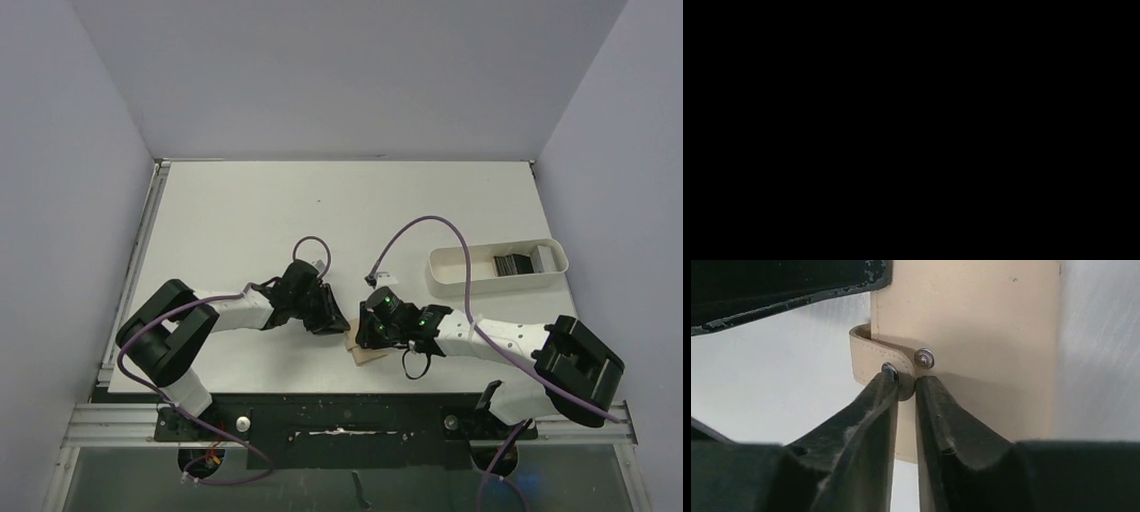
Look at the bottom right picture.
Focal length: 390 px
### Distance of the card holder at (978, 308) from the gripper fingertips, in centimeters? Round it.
That's about 4 centimeters.

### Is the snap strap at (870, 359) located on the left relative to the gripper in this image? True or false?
true

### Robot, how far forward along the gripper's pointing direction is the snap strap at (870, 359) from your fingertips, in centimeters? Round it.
2 centimeters forward.

